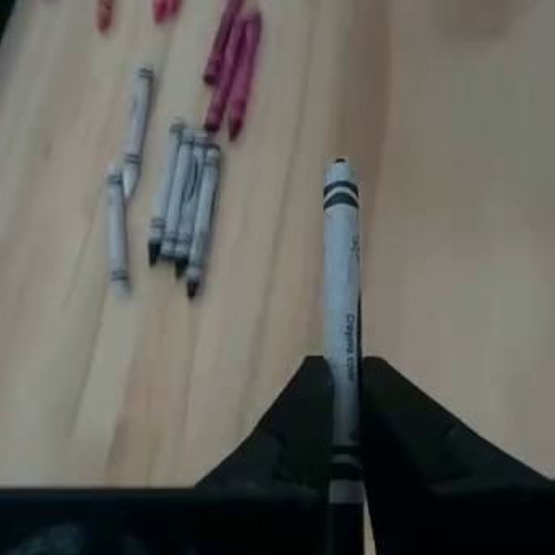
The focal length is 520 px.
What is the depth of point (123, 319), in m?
0.282
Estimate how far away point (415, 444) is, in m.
0.069
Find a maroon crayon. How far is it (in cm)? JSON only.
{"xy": [245, 95], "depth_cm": 30.9}
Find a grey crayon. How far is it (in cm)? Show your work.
Location: (213, 158)
Edges: (191, 298), (216, 145)
Apparent span = √((216 - 191)² + (298 - 145)²) = 155 px
True span ≈ 8.9 cm
Depth = focal length · true span / apparent span = 520 · 8.9 / 155 = 29.9 cm
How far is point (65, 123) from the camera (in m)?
0.329
